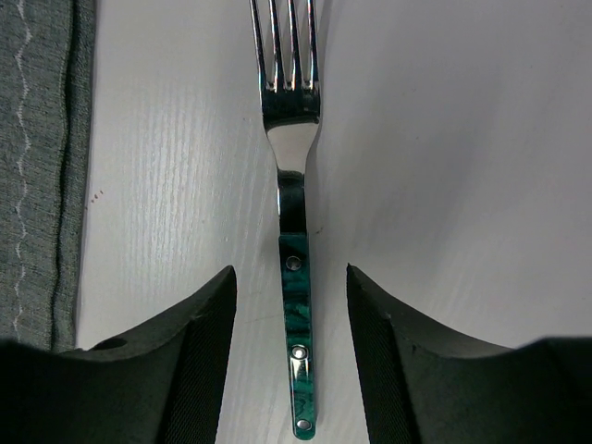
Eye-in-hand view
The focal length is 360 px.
Where is the fork left-right relative to the gripper fingers, and how far in centimeters?
Right by 0.1 cm.
Tell me whether the jaws would still fall short of the fork once pushed 3 cm along their axis.
(a) Yes (b) No
(a)
